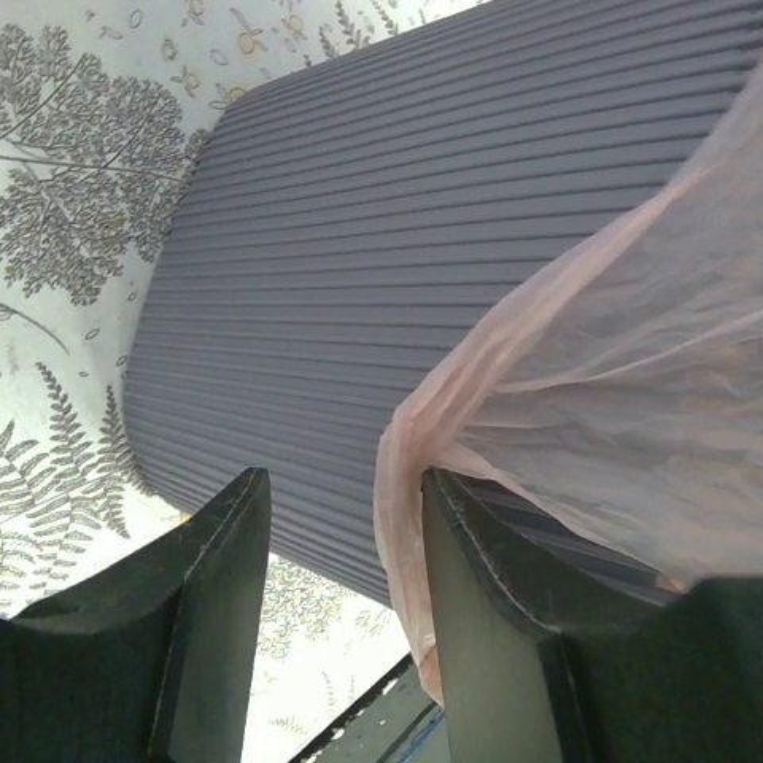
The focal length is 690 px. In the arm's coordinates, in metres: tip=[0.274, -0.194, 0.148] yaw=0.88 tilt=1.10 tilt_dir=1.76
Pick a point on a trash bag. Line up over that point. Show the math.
Trash bag: pixel (736, 390)
Spot straight below the gripper: (349, 474)
Offset right in the image: about 0.012 m
Offset up in the image: about 0.023 m
Image right, in the arm's axes = (cos(yaw), sin(yaw)) = (cos(0.88), sin(0.88)) = (0.637, 0.771)
Image up, in the arm's axes = (-sin(yaw), cos(yaw)) = (-0.771, 0.637)
Move = offset right * image right + offset up * image up = 0.012 * (0.637, 0.771) + 0.023 * (-0.771, 0.637) = (-0.010, 0.024) m
New position = tip + move = (0.274, -0.194) + (-0.010, 0.024) = (0.264, -0.170) m
Length of the move = sqrt((-0.010)^2 + 0.024^2) = 0.026 m
Lined up to begin with (within 0.02 m)? 0.026 >= 0.02, so no
